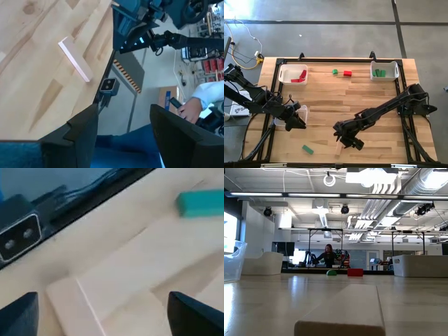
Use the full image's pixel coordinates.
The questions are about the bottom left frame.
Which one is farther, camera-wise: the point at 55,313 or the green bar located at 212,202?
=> My answer is the green bar located at 212,202.
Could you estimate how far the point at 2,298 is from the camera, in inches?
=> Estimated at 9.2 in.
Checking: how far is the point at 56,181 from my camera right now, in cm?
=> The point at 56,181 sits about 127.5 cm away.
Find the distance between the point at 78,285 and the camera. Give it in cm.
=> About 23.9 cm.
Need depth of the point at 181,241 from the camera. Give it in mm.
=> That's 291 mm.
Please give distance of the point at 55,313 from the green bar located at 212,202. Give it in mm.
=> I'd say 201 mm.
